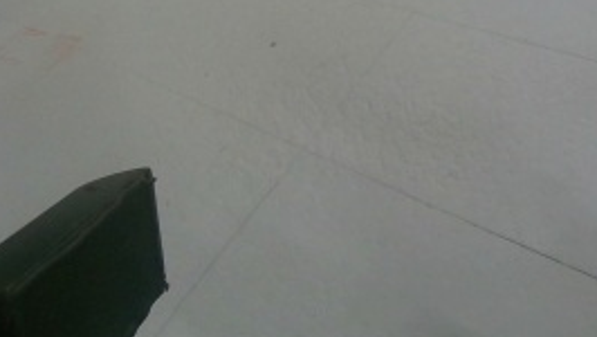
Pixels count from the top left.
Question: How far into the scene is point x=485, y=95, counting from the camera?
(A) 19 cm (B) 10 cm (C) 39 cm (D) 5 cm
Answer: (A) 19 cm

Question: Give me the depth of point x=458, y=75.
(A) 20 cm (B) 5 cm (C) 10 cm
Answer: (A) 20 cm

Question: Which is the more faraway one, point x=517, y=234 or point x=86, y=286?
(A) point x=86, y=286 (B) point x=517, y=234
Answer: (B) point x=517, y=234

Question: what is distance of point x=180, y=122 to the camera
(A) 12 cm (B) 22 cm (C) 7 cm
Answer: (B) 22 cm

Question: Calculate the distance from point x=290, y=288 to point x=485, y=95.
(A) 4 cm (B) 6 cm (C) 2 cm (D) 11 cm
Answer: (D) 11 cm

